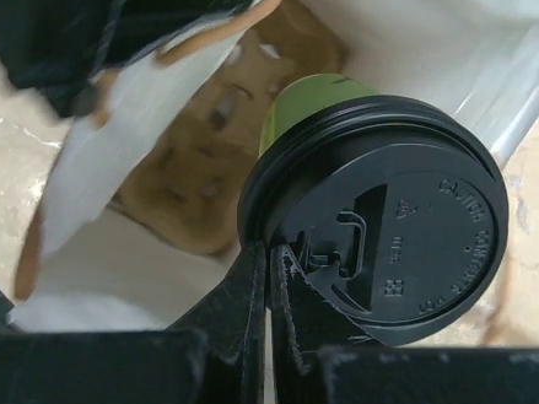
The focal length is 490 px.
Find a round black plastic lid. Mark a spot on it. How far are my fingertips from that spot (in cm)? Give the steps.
Where the fingertips would meet: at (269, 252), depth ≈ 14.9 cm
Round black plastic lid: at (384, 198), depth ≈ 13.8 cm
Forward = object depth - fingertip depth = 13.8 - 14.9 = -1.1 cm
Right of the fingertips ≈ 3.3 cm
Down from the fingertips ≈ -1.7 cm
Distance = √(forward² + right² + down²) = √((-1.1)² + 3.3² + (-1.7)²) = 3.9 cm
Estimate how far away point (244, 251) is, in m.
0.134
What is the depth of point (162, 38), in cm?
14.3
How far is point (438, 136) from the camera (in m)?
0.140
